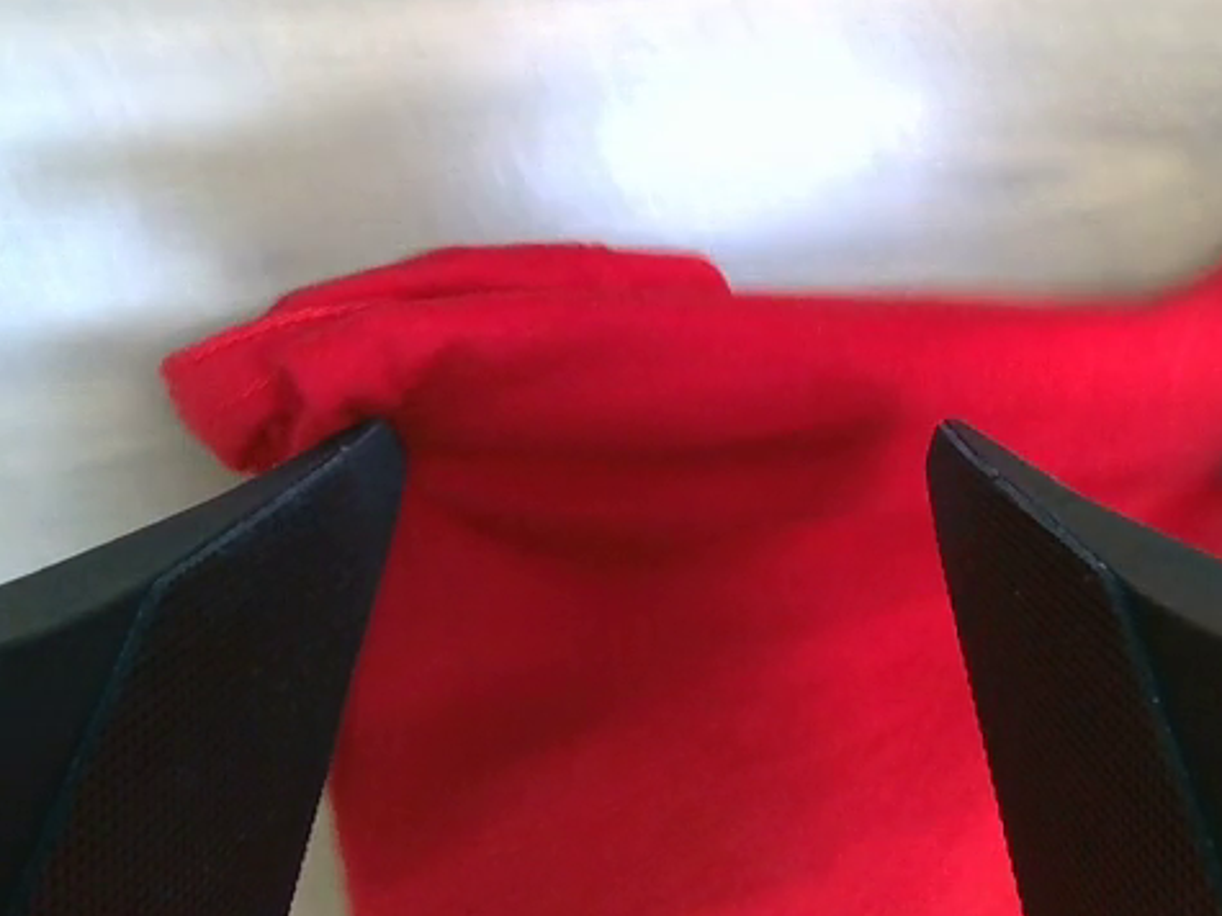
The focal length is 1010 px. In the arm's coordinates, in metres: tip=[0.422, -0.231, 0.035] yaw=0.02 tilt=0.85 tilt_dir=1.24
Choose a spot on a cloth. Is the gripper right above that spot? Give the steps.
Cloth: pixel (665, 690)
Spot straight below the gripper: (643, 439)
Gap right in the picture ≈ 0.004 m
Gap up in the picture ≈ -0.041 m
Picture right, in the arm's axes = (cos(yaw), sin(yaw)) = (cos(0.02), sin(0.02)) = (1.000, 0.020)
Picture up, in the arm's axes = (-sin(yaw), cos(yaw)) = (-0.020, 1.000)
Move = gap right × picture right + gap up × picture up = 0.004 × (1.000, 0.020) + (-0.041) × (-0.020, 1.000) = (0.005, -0.041) m
Goal = tip + move = (0.422, -0.231) + (0.005, -0.041) = (0.427, -0.272) m
Length of the move = √(0.005² + (-0.041)²) = 0.041 m
Lined up (within 0.02 m)? 0.041 ≥ 0.02, so no
